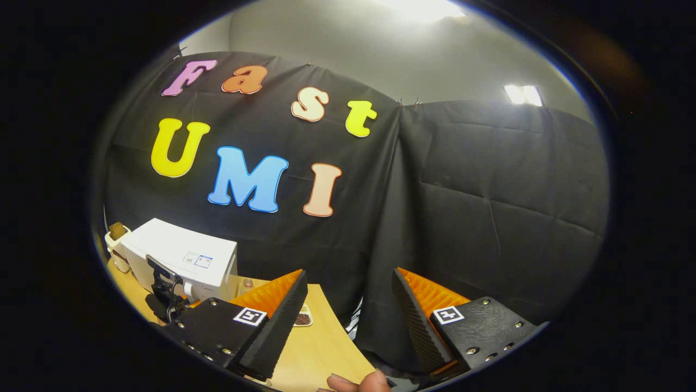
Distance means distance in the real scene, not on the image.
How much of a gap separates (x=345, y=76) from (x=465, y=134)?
0.844 m

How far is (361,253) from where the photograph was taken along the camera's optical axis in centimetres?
90.1

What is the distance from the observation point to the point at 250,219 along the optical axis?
0.655 m

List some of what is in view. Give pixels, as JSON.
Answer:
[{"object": "small bottle", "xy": [247, 284]}, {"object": "microwave", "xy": [182, 258]}]

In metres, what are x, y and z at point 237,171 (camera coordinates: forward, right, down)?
(0.603, -0.463, -0.134)

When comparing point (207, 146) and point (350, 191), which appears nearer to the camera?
point (207, 146)

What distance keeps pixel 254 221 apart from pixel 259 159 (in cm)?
30.5

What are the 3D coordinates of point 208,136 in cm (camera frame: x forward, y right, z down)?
(50.3, -59.6, -30.7)

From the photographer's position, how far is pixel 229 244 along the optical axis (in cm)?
48.1

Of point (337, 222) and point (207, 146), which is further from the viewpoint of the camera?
point (337, 222)

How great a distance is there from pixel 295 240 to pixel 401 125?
39.69 inches

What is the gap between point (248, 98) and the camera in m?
0.561

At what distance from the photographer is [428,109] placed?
86.9 centimetres

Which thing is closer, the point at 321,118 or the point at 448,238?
the point at 448,238

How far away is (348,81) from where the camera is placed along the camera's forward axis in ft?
2.876

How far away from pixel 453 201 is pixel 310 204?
625 mm

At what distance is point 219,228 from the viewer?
58.7 cm

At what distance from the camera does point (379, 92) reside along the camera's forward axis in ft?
3.320
